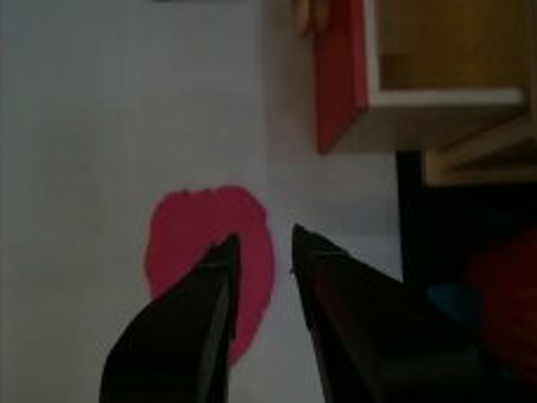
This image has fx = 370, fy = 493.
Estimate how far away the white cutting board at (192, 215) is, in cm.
28.8
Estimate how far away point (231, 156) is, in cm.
29.1
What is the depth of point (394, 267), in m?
0.29
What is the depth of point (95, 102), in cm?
28.9
